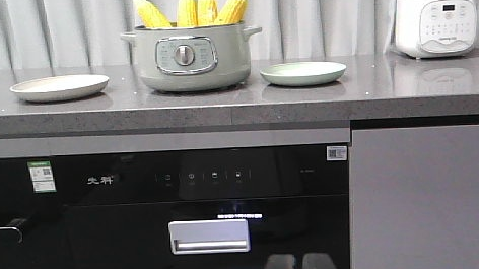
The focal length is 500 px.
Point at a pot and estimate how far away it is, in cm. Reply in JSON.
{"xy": [206, 57], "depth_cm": 100.9}
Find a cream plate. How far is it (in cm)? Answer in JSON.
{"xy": [51, 89], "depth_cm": 112.2}
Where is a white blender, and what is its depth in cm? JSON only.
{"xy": [436, 8], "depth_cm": 129.1}
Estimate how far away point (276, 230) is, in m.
1.051
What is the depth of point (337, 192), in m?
1.020
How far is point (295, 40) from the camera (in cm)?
154.6
